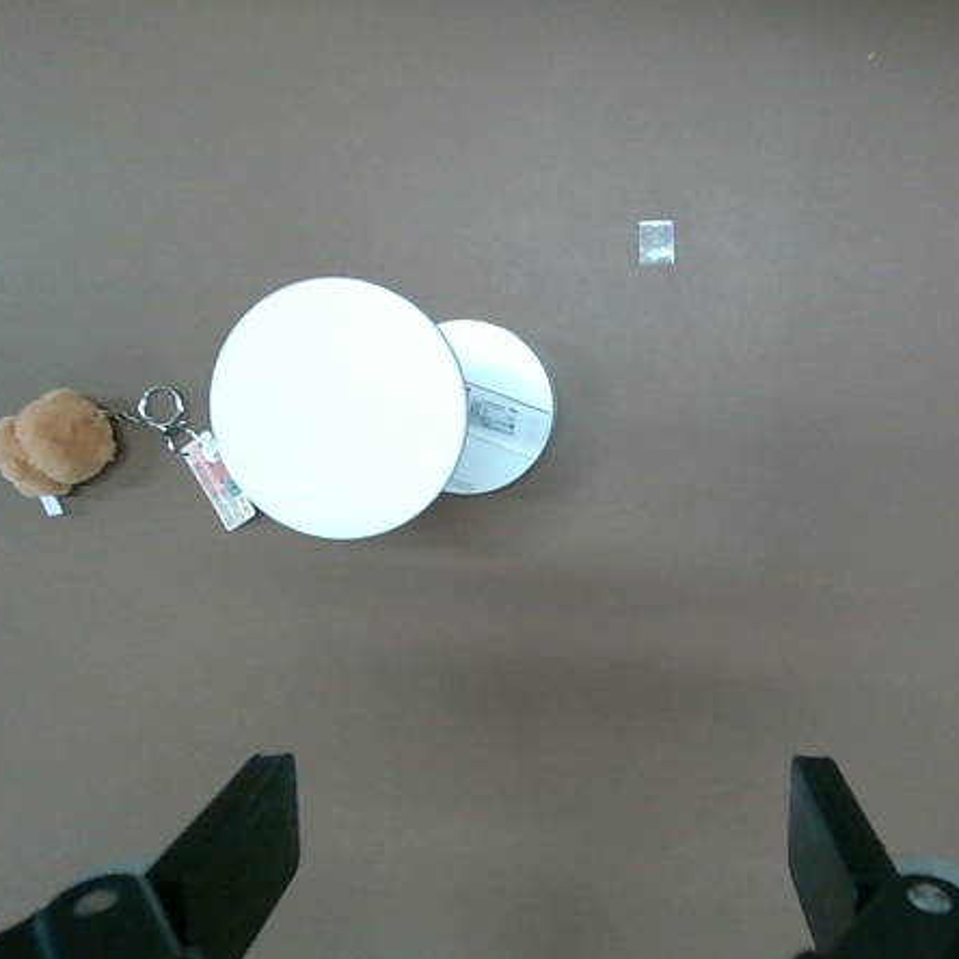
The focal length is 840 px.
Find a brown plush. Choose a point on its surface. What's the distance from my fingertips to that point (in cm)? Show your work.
Where the fingertips would meet: pixel (546, 775), depth ≈ 16.4 cm
Brown plush: pixel (57, 443), depth ≈ 55.7 cm
Forward = object depth - fingertip depth = 55.7 - 16.4 = 39.3 cm
Right of the fingertips ≈ -35.3 cm
Down from the fingertips ≈ -7.2 cm
Distance = √(forward² + right² + down²) = √(39.3² + (-35.3)² + (-7.2)²) = 53.3 cm
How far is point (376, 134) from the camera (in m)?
0.576
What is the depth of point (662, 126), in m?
0.575
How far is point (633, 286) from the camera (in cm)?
58.5
